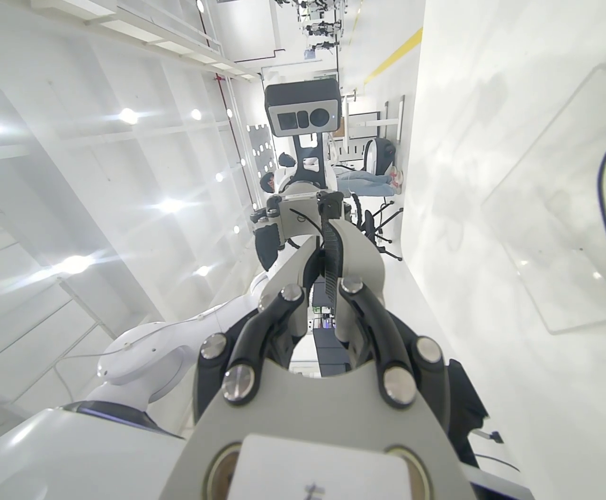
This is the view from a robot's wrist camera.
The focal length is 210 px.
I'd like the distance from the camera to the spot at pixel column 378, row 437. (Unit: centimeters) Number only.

5.1

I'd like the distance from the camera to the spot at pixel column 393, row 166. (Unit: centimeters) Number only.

262.5

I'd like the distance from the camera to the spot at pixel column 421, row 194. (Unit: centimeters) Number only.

36.3

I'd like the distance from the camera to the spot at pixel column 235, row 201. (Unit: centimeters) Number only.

636.3

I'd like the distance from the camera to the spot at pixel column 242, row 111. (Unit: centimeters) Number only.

657.4

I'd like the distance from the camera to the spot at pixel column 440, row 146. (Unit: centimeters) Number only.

29.4

